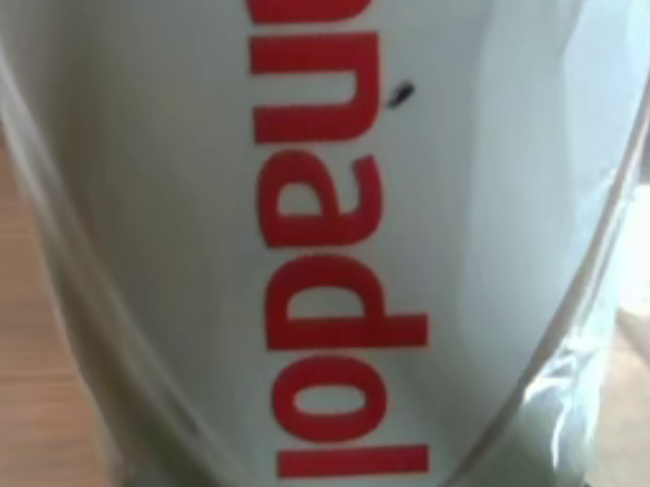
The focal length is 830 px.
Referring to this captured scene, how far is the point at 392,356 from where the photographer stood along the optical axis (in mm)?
63

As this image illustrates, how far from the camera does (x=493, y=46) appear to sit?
0.058 metres

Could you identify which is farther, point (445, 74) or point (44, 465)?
point (44, 465)

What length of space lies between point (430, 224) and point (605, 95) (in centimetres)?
1.6

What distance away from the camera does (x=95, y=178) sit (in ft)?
0.204

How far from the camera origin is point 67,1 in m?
0.059

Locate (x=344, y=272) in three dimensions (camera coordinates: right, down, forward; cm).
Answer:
(0.1, 0.2, 6.2)

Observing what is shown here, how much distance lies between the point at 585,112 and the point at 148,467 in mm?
45

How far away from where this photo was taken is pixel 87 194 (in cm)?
6.3

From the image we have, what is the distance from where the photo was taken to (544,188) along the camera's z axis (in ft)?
0.199

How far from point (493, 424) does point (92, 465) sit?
197mm

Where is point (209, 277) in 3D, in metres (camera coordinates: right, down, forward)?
(-0.009, 0.003, 0.063)

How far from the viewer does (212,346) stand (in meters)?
0.064

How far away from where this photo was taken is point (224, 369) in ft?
0.211

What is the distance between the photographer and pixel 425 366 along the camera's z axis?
0.207 feet

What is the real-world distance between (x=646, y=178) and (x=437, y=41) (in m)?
0.179

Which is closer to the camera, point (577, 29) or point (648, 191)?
point (577, 29)

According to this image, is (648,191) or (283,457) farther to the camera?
(648,191)

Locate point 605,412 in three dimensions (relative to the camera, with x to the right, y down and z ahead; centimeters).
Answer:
(9.6, 5.8, 28.0)

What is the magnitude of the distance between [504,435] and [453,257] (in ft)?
0.050
